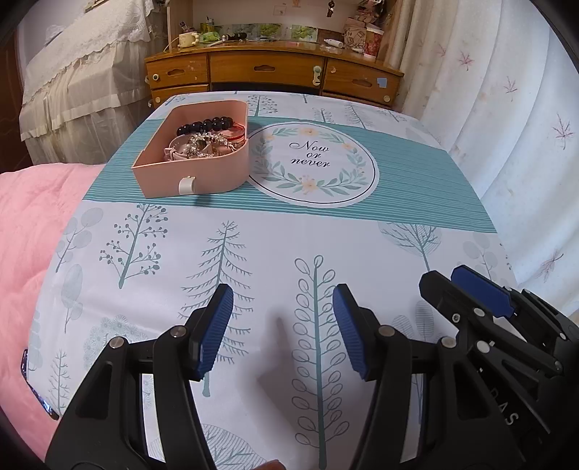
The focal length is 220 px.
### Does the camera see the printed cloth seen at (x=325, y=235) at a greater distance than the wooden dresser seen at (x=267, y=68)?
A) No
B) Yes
A

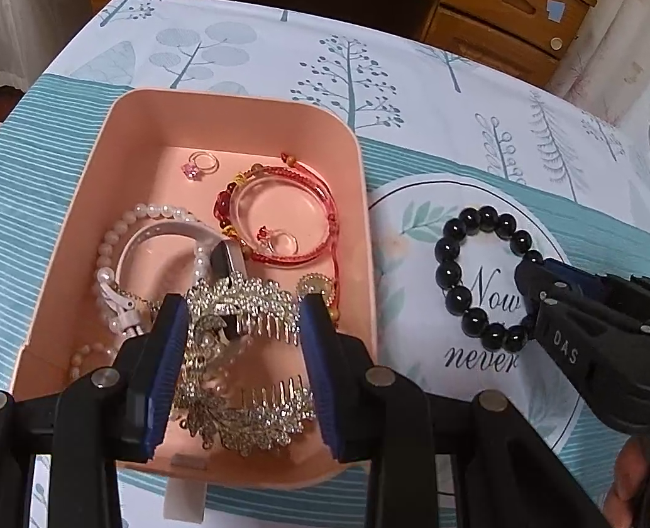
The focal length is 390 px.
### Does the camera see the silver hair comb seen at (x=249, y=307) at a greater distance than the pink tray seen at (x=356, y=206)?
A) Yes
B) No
B

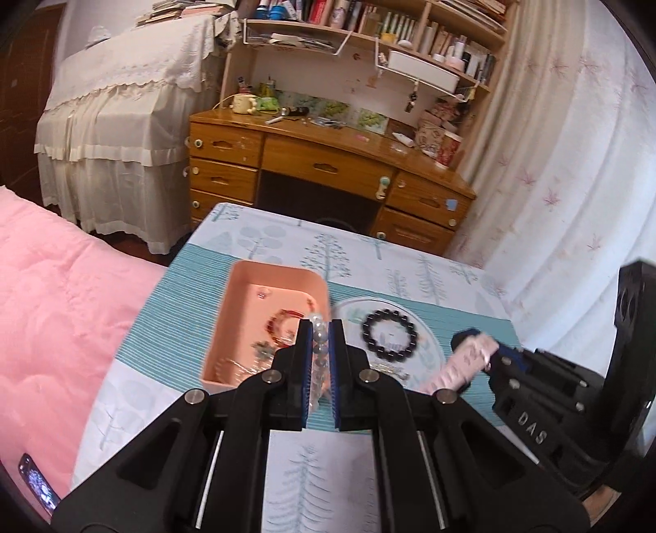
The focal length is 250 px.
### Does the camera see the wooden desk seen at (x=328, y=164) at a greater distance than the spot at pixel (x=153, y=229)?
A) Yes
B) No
B

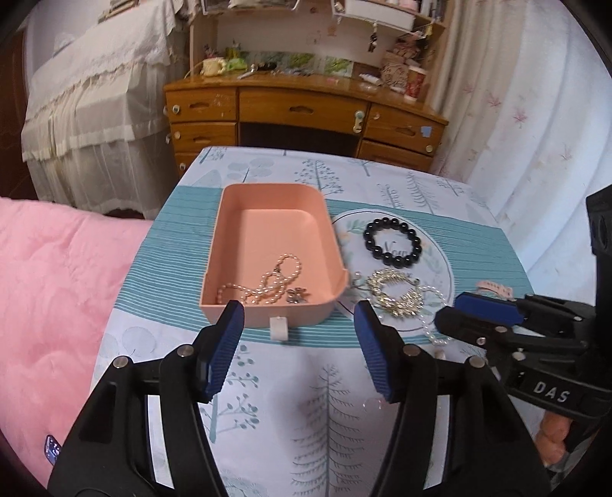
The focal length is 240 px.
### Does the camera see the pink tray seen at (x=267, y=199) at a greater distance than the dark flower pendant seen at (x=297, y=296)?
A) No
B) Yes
B

